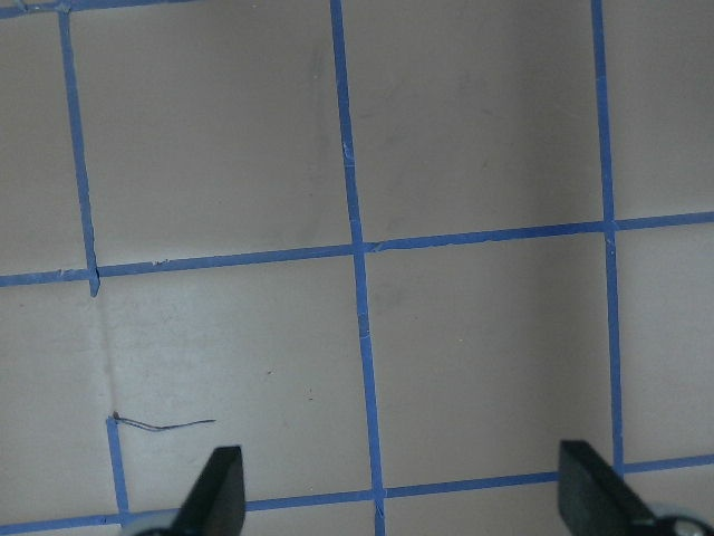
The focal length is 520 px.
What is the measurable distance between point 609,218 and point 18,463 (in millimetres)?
611

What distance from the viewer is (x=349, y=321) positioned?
0.492 m

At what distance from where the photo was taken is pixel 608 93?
1.575 feet

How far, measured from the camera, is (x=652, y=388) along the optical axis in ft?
1.656

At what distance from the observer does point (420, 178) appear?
482 millimetres

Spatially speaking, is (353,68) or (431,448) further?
(431,448)

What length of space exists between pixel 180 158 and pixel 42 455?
31.3 centimetres

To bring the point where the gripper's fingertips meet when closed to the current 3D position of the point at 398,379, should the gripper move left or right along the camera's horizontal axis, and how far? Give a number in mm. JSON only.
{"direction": "right", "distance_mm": 26}

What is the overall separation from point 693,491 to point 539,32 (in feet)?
1.548

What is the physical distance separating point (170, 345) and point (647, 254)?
1.513 ft

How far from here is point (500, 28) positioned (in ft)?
1.550

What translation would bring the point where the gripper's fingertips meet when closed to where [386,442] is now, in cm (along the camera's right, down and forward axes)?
(1.5, 11.1, 34.2)

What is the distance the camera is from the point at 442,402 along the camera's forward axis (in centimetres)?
50.1

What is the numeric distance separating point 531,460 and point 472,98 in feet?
1.152

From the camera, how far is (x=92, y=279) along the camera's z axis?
0.482 metres

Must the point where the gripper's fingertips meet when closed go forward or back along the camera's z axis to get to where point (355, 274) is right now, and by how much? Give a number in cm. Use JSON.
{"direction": "forward", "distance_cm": 32.8}

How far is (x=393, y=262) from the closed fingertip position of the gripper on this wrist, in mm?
335

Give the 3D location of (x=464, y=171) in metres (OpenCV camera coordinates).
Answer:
(0.098, -0.090, 0.483)

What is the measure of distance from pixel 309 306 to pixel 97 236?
8.10 inches

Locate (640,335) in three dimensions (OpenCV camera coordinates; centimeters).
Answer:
(27.2, 6.5, 50.0)

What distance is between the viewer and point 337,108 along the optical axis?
475 millimetres

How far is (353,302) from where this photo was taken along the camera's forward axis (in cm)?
49.0

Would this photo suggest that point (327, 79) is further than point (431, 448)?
No

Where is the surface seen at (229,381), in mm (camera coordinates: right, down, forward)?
(-124, 108, 494)
